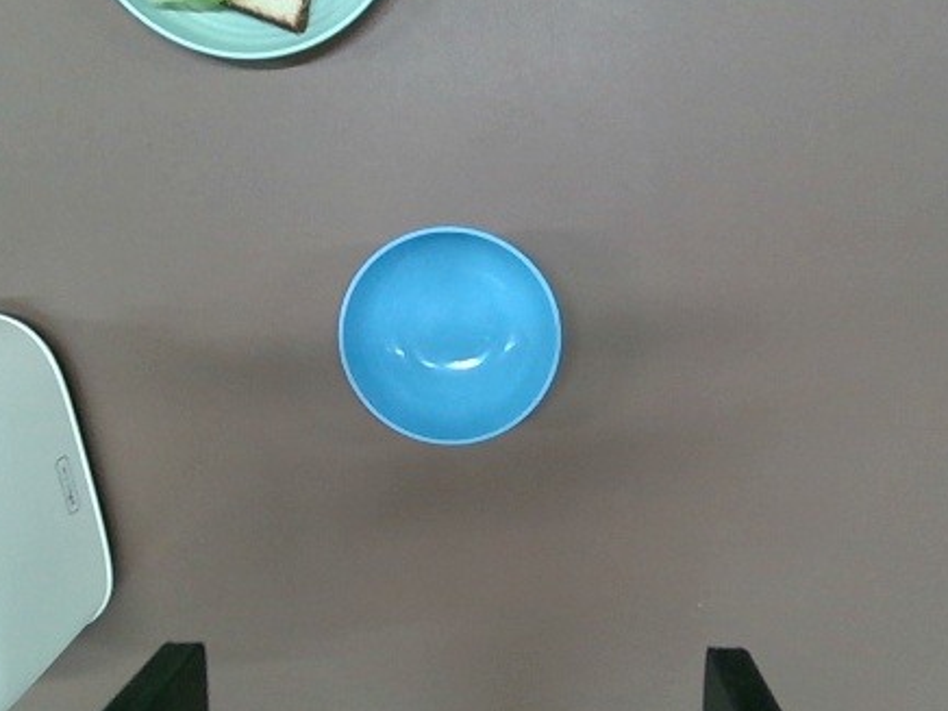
With this view, which vertical direction should the gripper go to line up with the blue bowl located at (451,338)?
up
Along the horizontal axis, is the blue bowl located at (451,338) right of the end effector? Yes or no?
no
